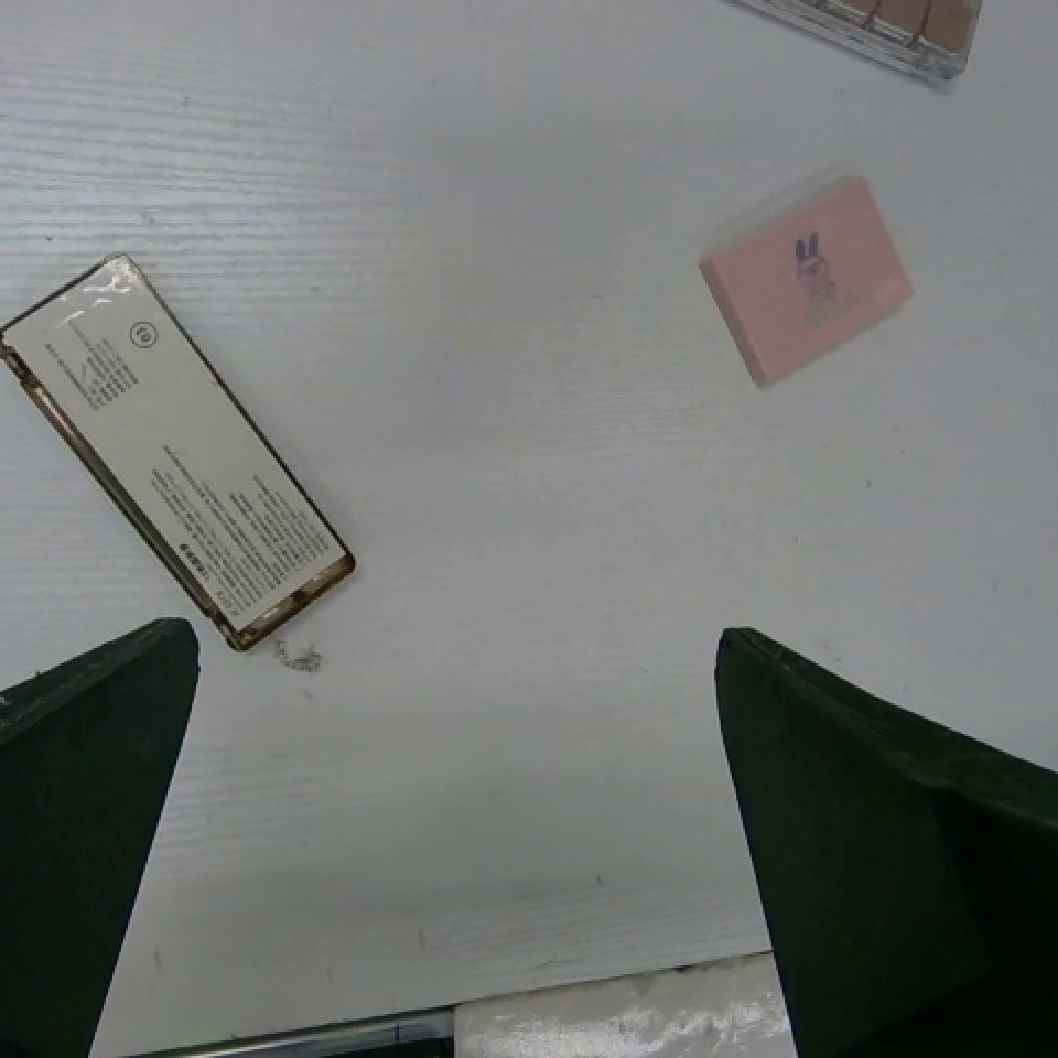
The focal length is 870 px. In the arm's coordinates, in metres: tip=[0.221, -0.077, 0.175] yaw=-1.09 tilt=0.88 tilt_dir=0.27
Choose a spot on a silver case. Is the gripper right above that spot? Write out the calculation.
Silver case: pixel (173, 452)
Going straight down, the gripper lands at: (356, 574)
Gap right in the image ≈ -0.061 m
Gap up in the image ≈ 0.041 m
Image right, in the arm's axes = (cos(yaw), sin(yaw)) = (cos(-1.09), sin(-1.09)) = (0.462, -0.887)
Image up, in the arm's axes = (-sin(yaw), cos(yaw)) = (0.887, 0.462)
Move = gap right * image right + gap up * image up = -0.061 * (0.462, -0.887) + 0.041 * (0.887, 0.462) = (0.008, 0.073) m
Goal = tip + move = (0.221, -0.077) + (0.008, 0.073) = (0.229, -0.004) m
Distance to move = sqrt(0.008^2 + 0.073^2) = 0.073 m
Lined up (within 0.02 m)? 0.073 >= 0.02, so no
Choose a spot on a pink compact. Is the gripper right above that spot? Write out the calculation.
Pink compact: pixel (805, 278)
Going straight down, the gripper lands at: (356, 574)
Gap right in the image ≈ 0.168 m
Gap up in the image ≈ 0.112 m
Image right, in the arm's axes = (cos(yaw), sin(yaw)) = (cos(-1.09), sin(-1.09)) = (0.462, -0.887)
Image up, in the arm's axes = (-sin(yaw), cos(yaw)) = (0.887, 0.462)
Move = gap right * image right + gap up * image up = 0.168 * (0.462, -0.887) + 0.112 * (0.887, 0.462) = (0.177, -0.097) m
Goal = tip + move = (0.221, -0.077) + (0.177, -0.097) = (0.398, -0.174) m
Distance to move = sqrt(0.177^2 + (-0.097)^2) = 0.202 m
Lined up (within 0.02 m)? 0.202 >= 0.02, so no
